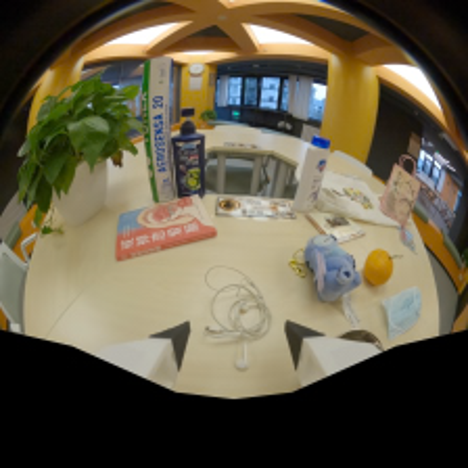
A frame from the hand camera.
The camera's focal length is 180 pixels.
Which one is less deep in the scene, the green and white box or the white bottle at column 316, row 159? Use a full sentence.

The nearer to the camera, of the green and white box and the white bottle at column 316, row 159, is the white bottle.

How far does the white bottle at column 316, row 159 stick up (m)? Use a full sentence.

The white bottle at column 316, row 159 rises 0.192 m from the table.

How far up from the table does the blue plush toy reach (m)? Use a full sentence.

As it sits, the blue plush toy is 0.078 m tall.

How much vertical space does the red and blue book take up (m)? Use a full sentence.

As it sits, the red and blue book is 0.018 m tall.

